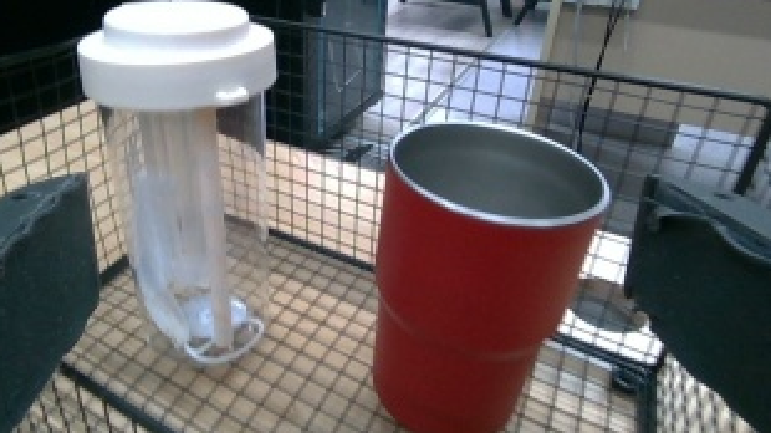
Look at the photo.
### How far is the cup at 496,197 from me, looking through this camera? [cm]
25.9 cm

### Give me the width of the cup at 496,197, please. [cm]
7.4 cm

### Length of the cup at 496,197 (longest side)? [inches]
5.8 in

